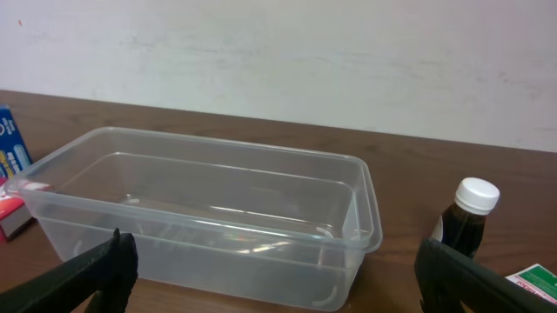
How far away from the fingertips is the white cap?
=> approx. 22.5 centimeters
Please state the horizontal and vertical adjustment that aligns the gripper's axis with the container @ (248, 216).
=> left 3.6 centimeters, down 14.6 centimeters
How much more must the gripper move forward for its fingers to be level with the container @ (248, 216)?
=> approx. 22.0 centimeters
